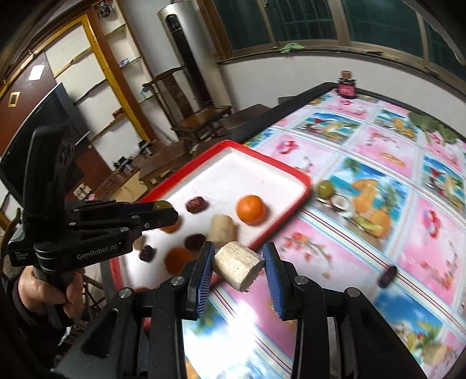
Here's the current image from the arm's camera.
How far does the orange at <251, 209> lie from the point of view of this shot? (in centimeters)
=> Roughly 21.4 centimeters.
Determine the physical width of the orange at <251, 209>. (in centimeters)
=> Roughly 3.5 centimeters.
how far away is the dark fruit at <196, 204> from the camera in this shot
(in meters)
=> Roughly 0.263 meters.
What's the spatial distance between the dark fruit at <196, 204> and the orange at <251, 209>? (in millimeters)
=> Roughly 92 millimeters.
